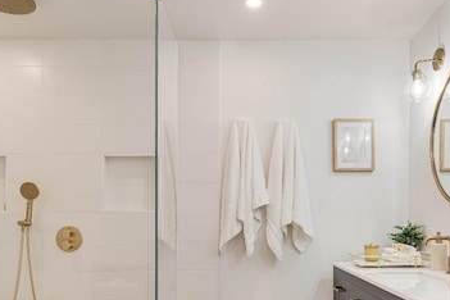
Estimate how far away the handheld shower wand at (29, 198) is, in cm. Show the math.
Endpoints: (29, 181), (29, 227)
Real span ≈ 19.0 cm
Span in pixels = 227 − 181 = 46 px
Focal length ≈ 440 px
Distance from the camera = focal length × real span / span in pixels = 440 × 19.0 / 46 = 181.7 cm
